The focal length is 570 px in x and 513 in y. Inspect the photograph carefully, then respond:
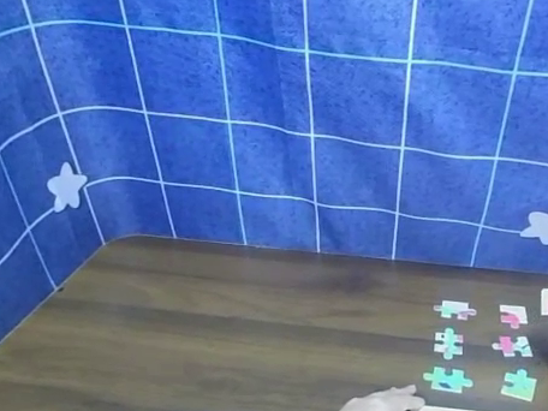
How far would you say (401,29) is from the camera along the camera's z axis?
54.3 cm

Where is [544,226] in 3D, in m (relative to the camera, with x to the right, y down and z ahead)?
(0.320, 0.027, 0.638)

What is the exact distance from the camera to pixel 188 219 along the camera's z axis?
2.716 ft

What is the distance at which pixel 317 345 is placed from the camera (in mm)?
619

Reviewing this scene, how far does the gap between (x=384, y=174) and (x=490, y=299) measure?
21.3 centimetres

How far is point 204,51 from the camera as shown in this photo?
0.65 m

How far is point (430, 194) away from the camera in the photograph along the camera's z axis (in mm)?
658

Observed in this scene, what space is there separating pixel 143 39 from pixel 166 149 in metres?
0.15

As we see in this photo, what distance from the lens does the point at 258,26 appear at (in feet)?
1.96

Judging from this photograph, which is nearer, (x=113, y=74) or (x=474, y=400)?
(x=474, y=400)

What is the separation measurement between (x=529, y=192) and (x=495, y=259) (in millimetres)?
140

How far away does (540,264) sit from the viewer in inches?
27.16

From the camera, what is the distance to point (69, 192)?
0.77 m

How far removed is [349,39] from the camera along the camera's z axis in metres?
0.56

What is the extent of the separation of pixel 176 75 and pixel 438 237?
1.248ft

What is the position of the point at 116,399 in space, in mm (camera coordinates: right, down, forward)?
(-151, 210, 586)

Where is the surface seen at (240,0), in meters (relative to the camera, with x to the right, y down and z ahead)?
(-0.030, -0.225, 0.588)

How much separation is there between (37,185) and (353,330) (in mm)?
409

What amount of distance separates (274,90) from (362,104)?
10.1 centimetres
